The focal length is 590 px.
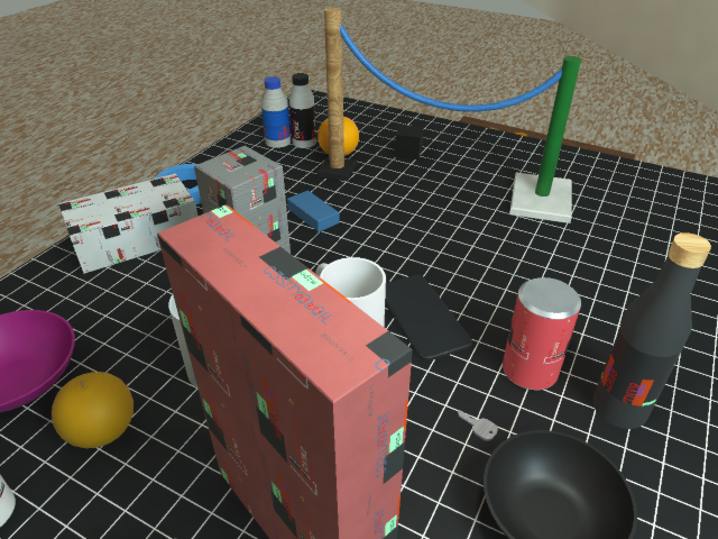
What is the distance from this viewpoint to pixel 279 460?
0.415 m

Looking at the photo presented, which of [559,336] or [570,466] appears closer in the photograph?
[570,466]

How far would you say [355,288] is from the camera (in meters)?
0.740

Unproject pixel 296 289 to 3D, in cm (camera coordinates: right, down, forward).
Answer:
(-3.9, 1.2, 36.5)

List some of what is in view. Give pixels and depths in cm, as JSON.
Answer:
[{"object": "box", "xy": [126, 220], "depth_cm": 84.3}, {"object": "phone", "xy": [424, 318], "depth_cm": 77.0}, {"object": "bottle", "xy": [302, 112], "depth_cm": 111.1}]

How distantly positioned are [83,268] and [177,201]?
6.48 inches

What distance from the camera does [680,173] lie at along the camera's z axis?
1.079m

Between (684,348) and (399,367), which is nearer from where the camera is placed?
(399,367)

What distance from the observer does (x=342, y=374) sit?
312 millimetres

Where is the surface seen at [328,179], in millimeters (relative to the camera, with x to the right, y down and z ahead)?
(-56, -163, 1064)

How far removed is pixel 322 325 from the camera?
0.340m

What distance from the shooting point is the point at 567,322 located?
618 mm

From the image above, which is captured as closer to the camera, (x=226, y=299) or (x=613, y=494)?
(x=226, y=299)

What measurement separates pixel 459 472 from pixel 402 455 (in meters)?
0.245

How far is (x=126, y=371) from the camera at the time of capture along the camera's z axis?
0.711 m

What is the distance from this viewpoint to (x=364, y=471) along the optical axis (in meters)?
0.361

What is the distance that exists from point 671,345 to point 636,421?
0.119 meters

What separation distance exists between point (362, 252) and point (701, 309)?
1.557 feet
